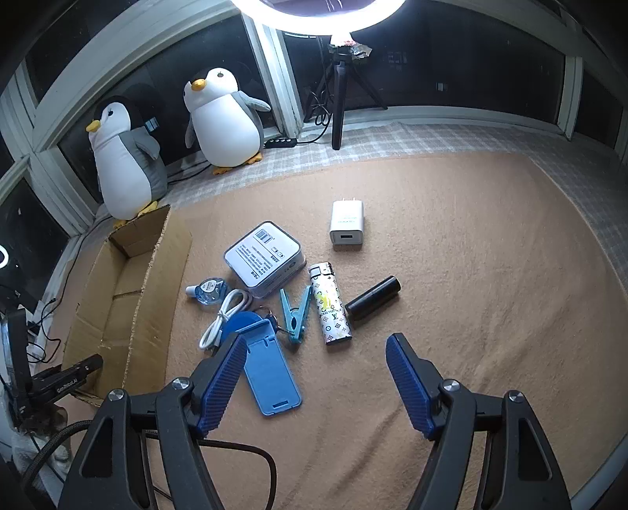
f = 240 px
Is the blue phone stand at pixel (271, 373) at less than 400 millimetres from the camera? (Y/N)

Y.

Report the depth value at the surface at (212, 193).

~391 millimetres.

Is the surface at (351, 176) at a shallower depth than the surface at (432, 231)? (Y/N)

N.

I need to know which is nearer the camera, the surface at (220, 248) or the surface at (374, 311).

The surface at (374, 311).

